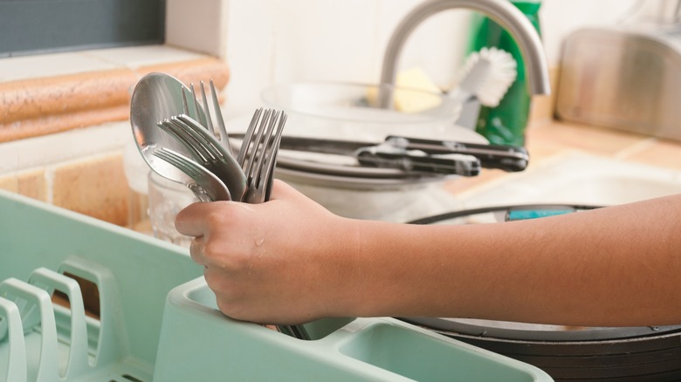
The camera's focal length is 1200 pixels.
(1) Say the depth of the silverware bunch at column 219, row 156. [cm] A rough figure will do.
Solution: 71
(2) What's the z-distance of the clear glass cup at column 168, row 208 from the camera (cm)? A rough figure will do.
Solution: 98
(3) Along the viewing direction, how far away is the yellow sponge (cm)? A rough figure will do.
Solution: 131
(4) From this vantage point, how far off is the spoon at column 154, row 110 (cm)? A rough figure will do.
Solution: 74
